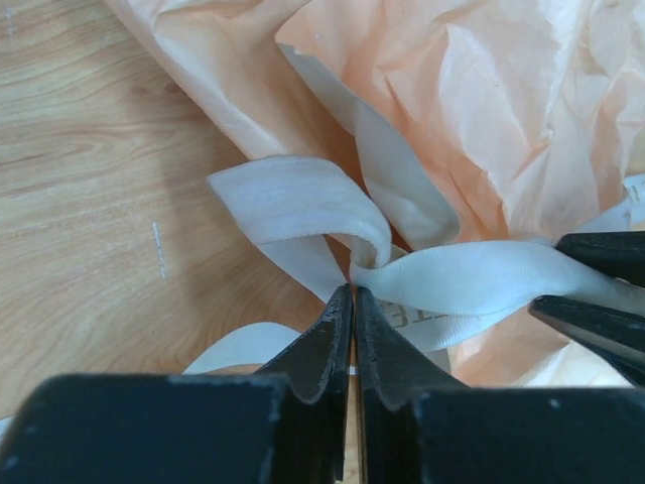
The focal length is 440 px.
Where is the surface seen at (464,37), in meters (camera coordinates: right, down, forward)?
(0.044, -0.064, 0.133)

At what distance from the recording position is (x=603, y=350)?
0.407 ft

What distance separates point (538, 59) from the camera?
0.14m

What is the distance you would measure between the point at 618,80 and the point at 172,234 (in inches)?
7.65

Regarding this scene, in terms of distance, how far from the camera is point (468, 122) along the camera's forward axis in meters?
0.14

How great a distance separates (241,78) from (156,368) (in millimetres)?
119

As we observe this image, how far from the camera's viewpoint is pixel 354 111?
0.439 ft

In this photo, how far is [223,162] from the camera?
0.18m

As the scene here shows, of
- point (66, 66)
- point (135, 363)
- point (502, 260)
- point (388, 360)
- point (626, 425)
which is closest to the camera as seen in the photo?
point (626, 425)

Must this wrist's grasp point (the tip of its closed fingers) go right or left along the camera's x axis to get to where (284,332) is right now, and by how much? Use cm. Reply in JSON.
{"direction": "left", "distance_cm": 2.7}

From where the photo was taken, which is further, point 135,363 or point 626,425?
point 135,363

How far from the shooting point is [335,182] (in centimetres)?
12.6

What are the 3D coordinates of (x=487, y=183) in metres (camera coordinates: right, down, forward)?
(0.053, -0.019, 0.137)

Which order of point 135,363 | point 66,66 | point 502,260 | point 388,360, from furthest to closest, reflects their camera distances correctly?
1. point 135,363
2. point 66,66
3. point 502,260
4. point 388,360

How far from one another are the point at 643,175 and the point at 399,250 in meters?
0.20

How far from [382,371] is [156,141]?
0.13 m

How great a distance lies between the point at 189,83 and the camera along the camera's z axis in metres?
0.13

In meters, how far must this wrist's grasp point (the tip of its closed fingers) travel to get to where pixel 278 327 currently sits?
0.06

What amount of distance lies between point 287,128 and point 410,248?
0.06m

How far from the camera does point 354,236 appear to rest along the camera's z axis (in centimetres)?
12.8

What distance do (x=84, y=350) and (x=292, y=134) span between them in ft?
0.38

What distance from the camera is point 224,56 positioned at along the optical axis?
132 millimetres

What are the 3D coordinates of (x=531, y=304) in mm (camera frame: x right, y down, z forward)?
(69, 20, 138)

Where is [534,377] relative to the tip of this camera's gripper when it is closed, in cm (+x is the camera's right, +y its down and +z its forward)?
(7.2, 3.4, 1.3)

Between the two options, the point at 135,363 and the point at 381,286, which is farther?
the point at 135,363

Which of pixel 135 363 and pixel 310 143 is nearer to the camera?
pixel 310 143

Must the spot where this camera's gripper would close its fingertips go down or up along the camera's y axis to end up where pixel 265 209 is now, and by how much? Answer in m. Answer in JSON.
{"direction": "up", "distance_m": 0.028}
